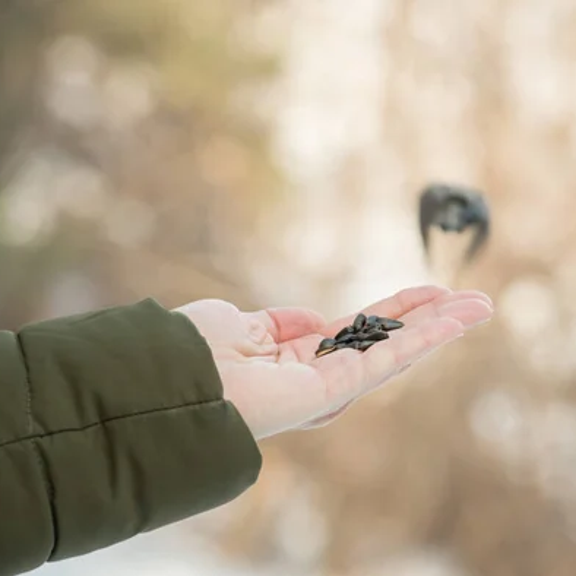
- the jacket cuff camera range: 73.1 centimeters
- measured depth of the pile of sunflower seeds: 92.0 centimeters
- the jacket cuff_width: 11.7 centimeters
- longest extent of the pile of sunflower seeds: 5.7 centimeters
